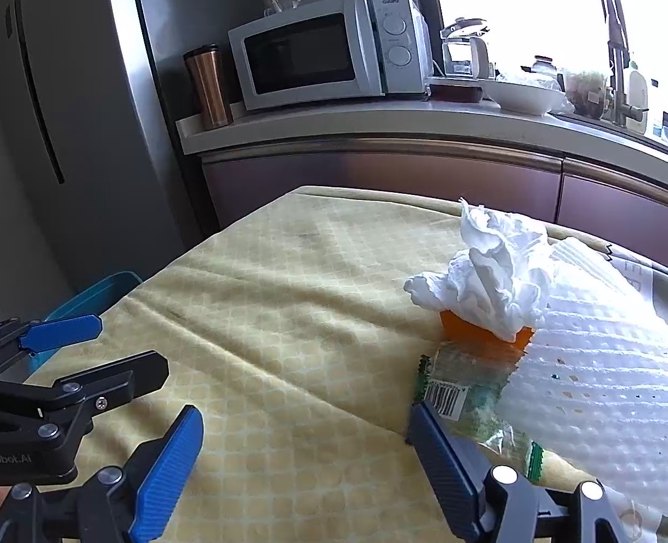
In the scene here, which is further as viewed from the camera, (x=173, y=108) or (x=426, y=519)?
(x=173, y=108)

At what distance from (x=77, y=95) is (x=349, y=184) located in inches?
28.45

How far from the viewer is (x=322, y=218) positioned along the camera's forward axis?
0.344 metres

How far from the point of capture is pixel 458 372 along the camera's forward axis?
5.72 inches

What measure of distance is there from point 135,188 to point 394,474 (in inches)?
31.62

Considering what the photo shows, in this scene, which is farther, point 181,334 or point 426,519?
point 181,334

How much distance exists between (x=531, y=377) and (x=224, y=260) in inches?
10.53

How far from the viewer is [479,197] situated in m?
0.525

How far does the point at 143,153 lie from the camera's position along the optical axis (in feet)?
2.024

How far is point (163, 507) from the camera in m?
0.063

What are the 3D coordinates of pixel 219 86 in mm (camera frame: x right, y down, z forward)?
(-242, -426, 640)

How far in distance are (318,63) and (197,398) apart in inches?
29.26

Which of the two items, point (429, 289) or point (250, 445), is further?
point (429, 289)

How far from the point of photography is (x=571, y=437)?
9.3cm

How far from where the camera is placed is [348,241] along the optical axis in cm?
30.0

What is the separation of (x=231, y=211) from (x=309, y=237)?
501 millimetres

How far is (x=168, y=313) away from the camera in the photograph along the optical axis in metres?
0.246

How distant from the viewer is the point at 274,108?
0.796m

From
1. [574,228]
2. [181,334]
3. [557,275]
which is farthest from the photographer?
[574,228]

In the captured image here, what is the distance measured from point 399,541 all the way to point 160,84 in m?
0.845

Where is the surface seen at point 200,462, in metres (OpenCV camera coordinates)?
(-0.065, 0.092, 0.135)

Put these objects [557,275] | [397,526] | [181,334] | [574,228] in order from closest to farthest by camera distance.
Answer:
[397,526] < [557,275] < [181,334] < [574,228]

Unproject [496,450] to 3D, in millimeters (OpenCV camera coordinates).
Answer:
(76, 77, 123)
